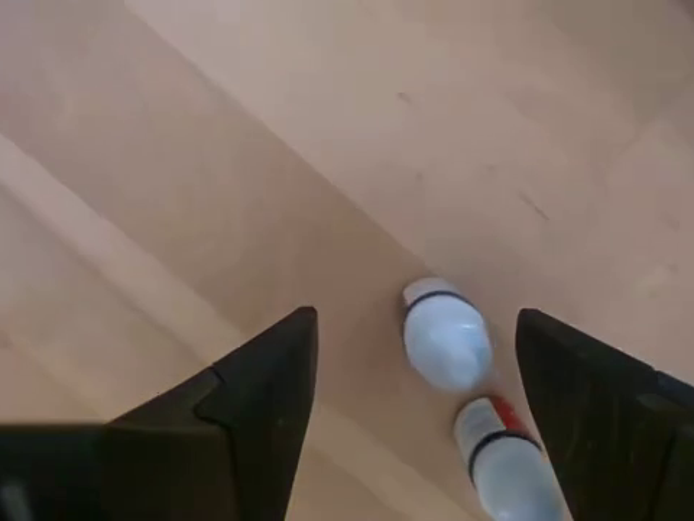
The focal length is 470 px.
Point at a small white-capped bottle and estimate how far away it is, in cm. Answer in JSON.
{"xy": [447, 345], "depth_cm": 10.5}
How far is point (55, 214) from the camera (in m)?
0.12
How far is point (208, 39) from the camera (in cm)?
11.6
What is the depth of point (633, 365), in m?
0.08
